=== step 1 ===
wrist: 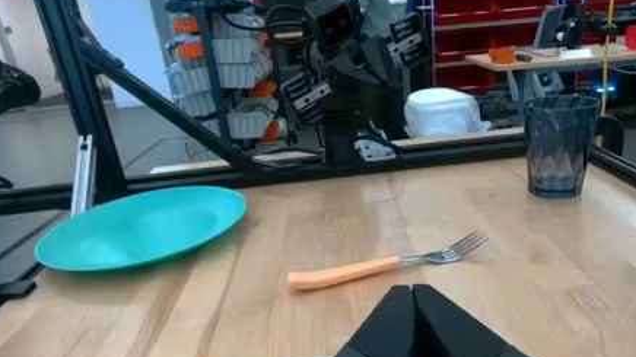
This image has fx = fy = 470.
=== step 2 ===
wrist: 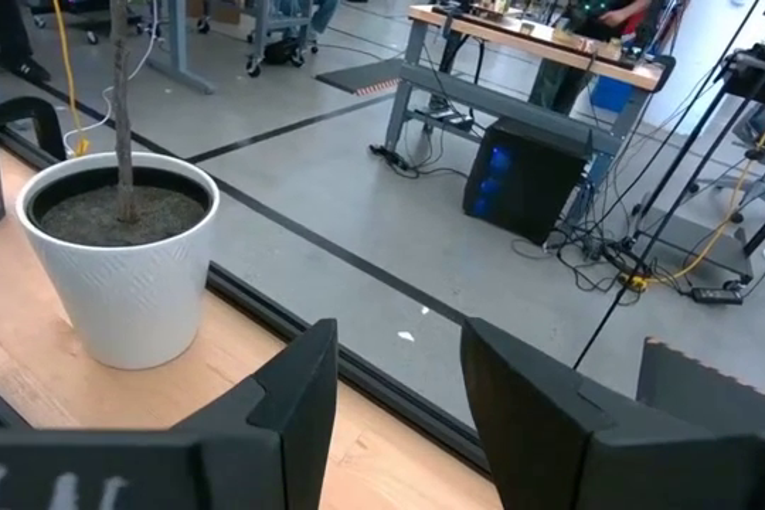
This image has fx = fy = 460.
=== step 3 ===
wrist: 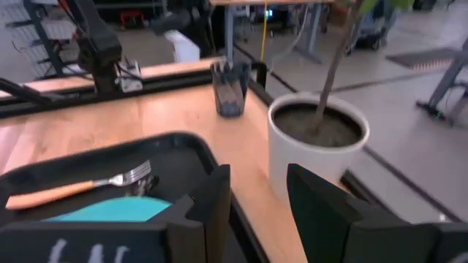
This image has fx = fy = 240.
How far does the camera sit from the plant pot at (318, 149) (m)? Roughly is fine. 0.26m
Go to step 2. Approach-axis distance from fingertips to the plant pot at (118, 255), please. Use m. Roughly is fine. 0.16m
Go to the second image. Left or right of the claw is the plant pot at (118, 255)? Left
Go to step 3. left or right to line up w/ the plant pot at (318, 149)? Right
